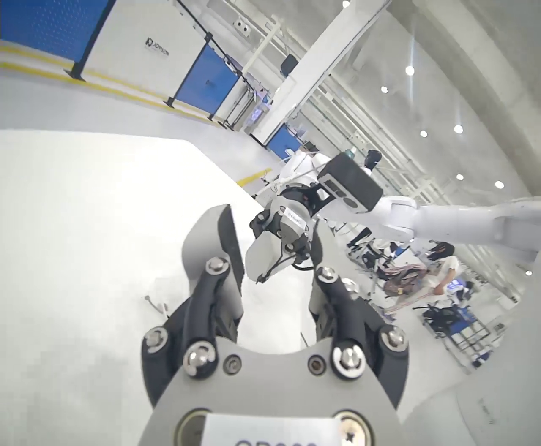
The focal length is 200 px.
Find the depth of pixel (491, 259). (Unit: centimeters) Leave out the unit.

447.8

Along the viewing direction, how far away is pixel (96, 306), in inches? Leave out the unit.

8.2

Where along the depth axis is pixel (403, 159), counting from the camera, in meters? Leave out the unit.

5.202

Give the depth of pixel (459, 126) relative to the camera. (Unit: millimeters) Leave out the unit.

4216

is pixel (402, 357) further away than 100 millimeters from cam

no

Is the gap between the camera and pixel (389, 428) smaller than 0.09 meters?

yes

